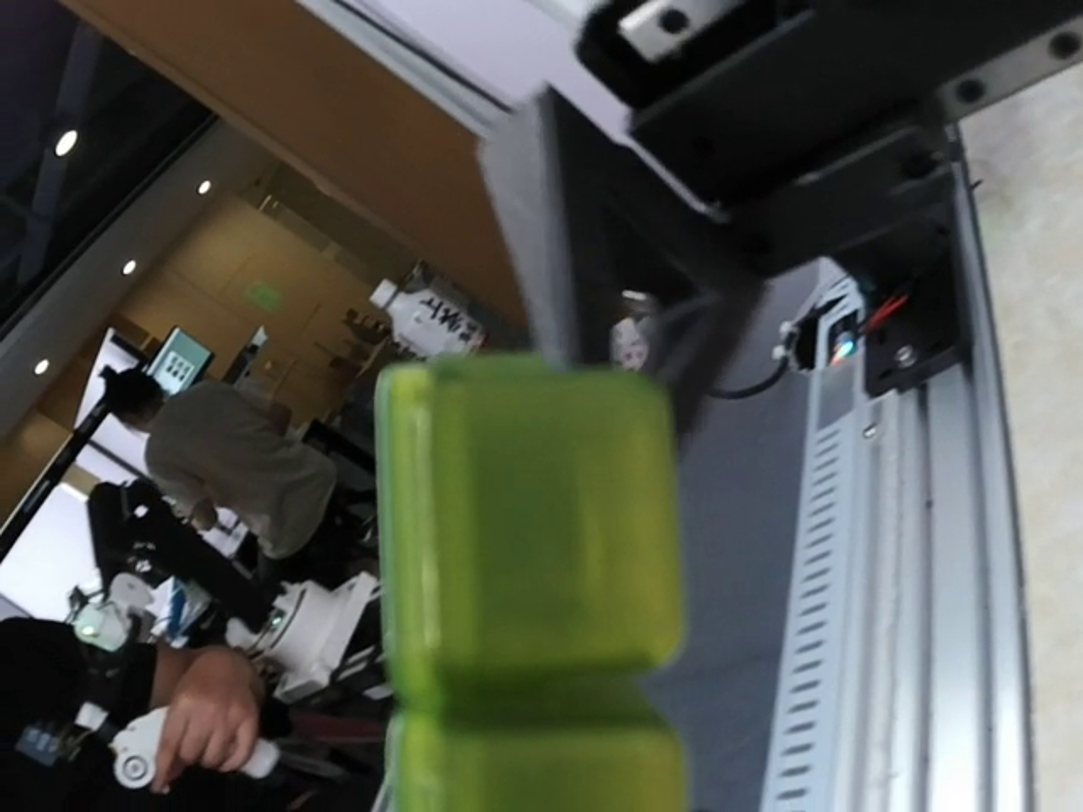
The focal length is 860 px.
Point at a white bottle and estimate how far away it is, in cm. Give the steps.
Position in the image: (430, 325)
Edges: (408, 346), (442, 298)
Size in the image = sqrt((442 - 408)^2 + (346 - 298)^2) = 59 px
Real size ≈ 6.7 cm
Distance = focal length * real size / size in the image = 860 * 6.7 / 59 = 97.7 cm
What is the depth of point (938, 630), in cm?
34.5
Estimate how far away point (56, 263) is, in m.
5.434
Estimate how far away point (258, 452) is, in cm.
275.5
